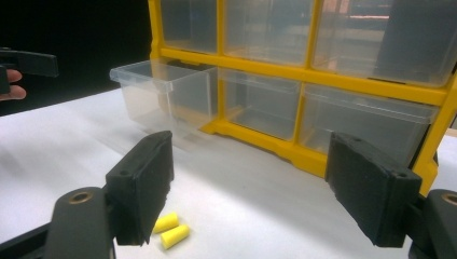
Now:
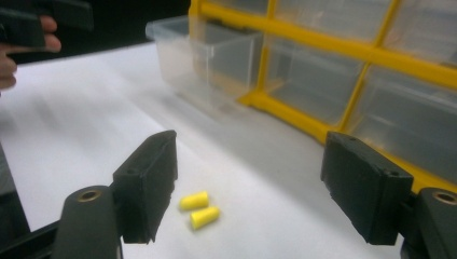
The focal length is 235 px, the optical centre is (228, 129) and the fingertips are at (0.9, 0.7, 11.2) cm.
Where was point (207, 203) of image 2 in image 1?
[177, 223]
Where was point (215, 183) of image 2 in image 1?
[183, 205]
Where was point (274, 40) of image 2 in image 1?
[226, 72]
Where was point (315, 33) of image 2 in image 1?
[259, 63]
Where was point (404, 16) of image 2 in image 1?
[326, 44]
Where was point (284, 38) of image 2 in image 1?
[234, 70]
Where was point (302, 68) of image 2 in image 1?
[256, 94]
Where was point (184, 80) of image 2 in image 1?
[151, 117]
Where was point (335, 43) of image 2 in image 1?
[276, 69]
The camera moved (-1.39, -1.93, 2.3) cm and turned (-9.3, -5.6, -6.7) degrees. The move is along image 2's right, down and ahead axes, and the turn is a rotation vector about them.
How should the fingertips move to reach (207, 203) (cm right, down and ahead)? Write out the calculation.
Match in image 1: (177, 223)
Lens distortion: small
Corrected for the turn = (177, 223) rotated by (9.3, 5.6, 6.7) degrees = (195, 175)
Parallax in y = 175 - 203 = -28 px
Pixels from centre = 175 - 129 = 46 px
Depth = (focal length * move down - pixels from centre * move ahead) / parallax = (235 * (-1.93) - 46 * 2.3) / (-28) = (-453.55 - 105.8) / (-28) = -559.35 / (-28) = 20.0 cm
Right of the camera = (x - centre x) * depth / focal length = (207 - 228) * 20.0 / 235 = -1.8 cm
Down from the camera = (y - centre y) * depth / focal length = (203 - 129) * 20.0 / 235 = 6.3 cm
Offset = (right, down, depth) - fingertips = (-1.8, 6.3, 20.0) - (0.9, 0.7, 11.2) = (-2.7, 5.6, 8.8) cm
If I closed now, would that point be between the fingertips? no
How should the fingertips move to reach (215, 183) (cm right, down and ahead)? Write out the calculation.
Match in image 1: (183, 205)
Lens distortion: small
Corrected for the turn = (183, 205) rotated by (9.3, 5.6, 6.7) degrees = (202, 160)
Parallax in y = 160 - 183 = -23 px
Pixels from centre = 160 - 129 = 31 px
Depth = (focal length * move down - pixels from centre * move ahead) / parallax = (235 * (-1.93) - 31 * 2.3) / (-23) = (-453.55 - 71.3) / (-23) = -524.85 / (-23) = 22.8 cm
Right of the camera = (x - centre x) * depth / focal length = (215 - 228) * 22.8 / 235 = -1.3 cm
Down from the camera = (y - centre y) * depth / focal length = (183 - 129) * 22.8 / 235 = 5.2 cm
Offset = (right, down, depth) - fingertips = (-1.3, 5.2, 22.8) - (0.9, 0.7, 11.2) = (-2.2, 4.5, 11.6) cm
If I closed now, would that point be between the fingertips? no
